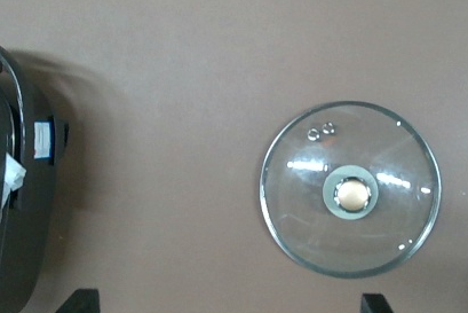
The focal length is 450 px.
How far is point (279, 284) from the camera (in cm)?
61.5
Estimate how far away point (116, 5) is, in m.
0.621
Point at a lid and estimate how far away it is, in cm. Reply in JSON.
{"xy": [350, 179], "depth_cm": 55.5}
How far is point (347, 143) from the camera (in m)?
0.602
